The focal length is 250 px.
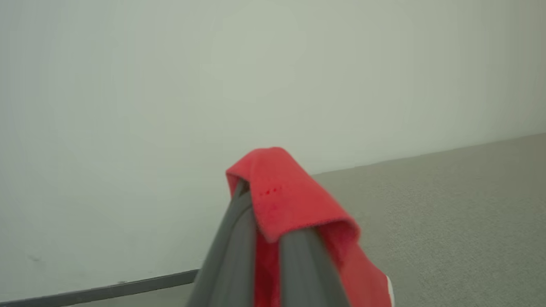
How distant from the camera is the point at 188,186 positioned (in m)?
0.623

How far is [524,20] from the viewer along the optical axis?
2.010 ft

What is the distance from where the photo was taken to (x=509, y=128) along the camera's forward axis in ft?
2.437

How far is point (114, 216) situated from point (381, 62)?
29.21 inches

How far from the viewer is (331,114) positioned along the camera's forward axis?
614mm

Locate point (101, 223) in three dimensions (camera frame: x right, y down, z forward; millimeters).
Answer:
(-435, 181, 617)

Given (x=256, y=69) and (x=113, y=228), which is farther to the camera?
(x=113, y=228)

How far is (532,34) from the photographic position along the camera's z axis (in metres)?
0.634

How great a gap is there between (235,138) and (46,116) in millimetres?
402

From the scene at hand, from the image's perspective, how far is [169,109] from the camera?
1.753 feet

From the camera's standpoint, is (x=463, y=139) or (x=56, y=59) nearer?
(x=56, y=59)

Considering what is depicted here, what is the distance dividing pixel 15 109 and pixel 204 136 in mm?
389

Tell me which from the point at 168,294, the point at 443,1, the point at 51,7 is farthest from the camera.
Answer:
the point at 168,294

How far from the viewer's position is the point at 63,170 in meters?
0.542

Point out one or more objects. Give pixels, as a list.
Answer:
- red cloth (287, 196)

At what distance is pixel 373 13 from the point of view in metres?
0.534

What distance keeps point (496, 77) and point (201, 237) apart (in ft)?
2.892

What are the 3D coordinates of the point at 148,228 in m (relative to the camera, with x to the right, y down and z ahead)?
(-0.326, 0.197, 0.650)
